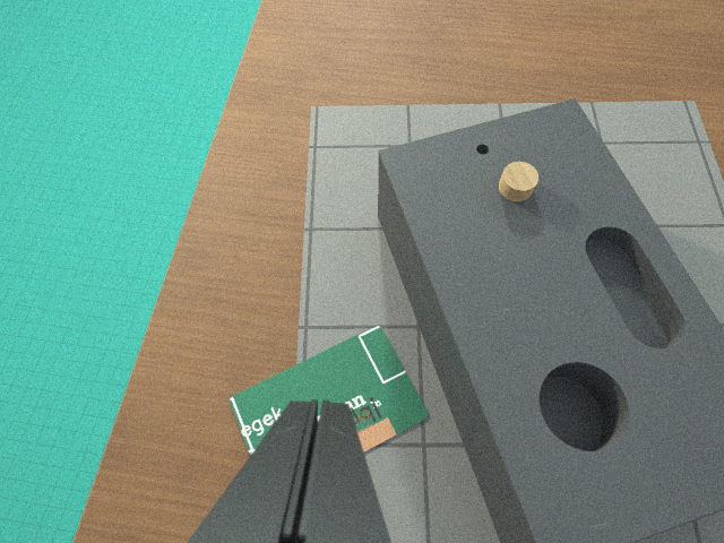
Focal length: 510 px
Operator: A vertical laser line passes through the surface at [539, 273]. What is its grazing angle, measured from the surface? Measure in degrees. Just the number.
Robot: 90
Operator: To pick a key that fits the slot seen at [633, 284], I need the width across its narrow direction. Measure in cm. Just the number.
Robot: 2.4
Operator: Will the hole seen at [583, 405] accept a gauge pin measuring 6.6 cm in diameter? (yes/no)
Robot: no
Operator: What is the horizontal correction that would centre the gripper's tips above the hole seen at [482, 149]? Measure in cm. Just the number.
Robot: 15.3
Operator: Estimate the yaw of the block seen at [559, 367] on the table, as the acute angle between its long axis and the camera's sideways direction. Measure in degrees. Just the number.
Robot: 73
